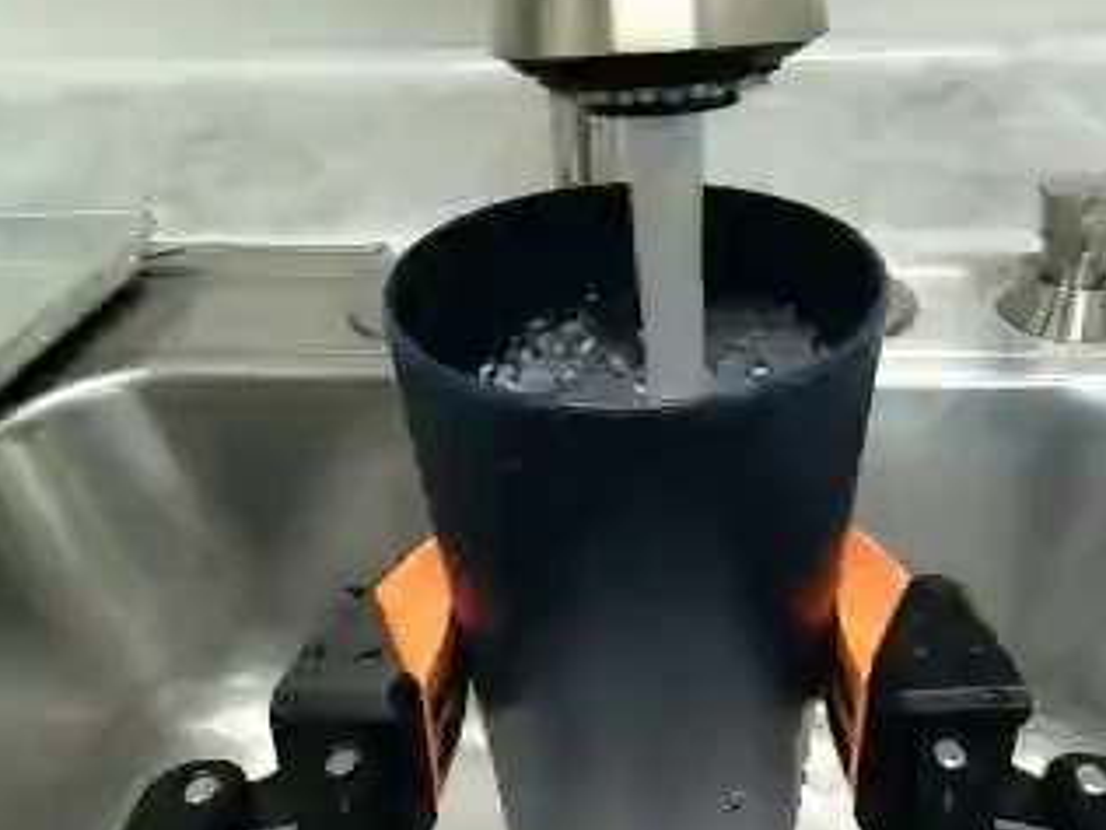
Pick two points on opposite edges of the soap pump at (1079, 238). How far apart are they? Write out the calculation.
Physical span: about 6.6 cm
Edges: (1057, 340), (1094, 176)
Span in pixels = sqrt((1094 - 1057)^2 + (340 - 176)^2) = 168 px
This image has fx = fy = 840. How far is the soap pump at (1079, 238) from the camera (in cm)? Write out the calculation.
Distance from the camera = focal length * physical span / span in pixels = 840 * 6.6 / 168 = 33.0 cm
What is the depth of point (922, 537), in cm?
37.6
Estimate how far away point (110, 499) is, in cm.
38.7
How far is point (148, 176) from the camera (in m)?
0.46
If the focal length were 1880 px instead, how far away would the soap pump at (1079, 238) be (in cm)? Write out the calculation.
Distance from the camera = focal length * physical span / span in pixels = 1880 * 6.6 / 168 = 73.9 cm
